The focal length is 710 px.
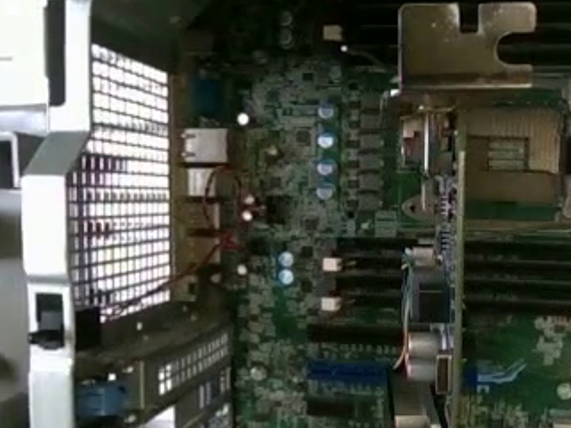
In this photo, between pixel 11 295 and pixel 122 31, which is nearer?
pixel 122 31

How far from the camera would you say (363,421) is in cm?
37.0

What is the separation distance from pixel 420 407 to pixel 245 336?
250mm

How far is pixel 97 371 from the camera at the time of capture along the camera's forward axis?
0.280m

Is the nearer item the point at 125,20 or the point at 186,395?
the point at 125,20

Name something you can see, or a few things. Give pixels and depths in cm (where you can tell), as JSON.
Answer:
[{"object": "CPU socket", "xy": [520, 159], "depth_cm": 34.4}, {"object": "gpu", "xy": [432, 378]}]

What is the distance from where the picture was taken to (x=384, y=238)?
14.27 inches

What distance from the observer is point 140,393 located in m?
0.283

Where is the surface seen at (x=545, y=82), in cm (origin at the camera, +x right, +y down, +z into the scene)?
(12.8, -6.5, 34.1)

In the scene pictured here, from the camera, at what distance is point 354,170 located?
1.208 feet

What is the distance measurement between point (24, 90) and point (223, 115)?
0.137m

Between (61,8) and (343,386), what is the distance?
22.5 centimetres

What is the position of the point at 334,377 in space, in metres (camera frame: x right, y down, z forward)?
(0.026, 0.088, 0.371)

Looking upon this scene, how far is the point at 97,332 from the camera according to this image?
0.265 meters

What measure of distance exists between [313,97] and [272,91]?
2.2cm

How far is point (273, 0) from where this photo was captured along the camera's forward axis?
37.7 centimetres

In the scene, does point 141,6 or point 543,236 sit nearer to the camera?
point 141,6

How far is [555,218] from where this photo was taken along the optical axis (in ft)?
1.111
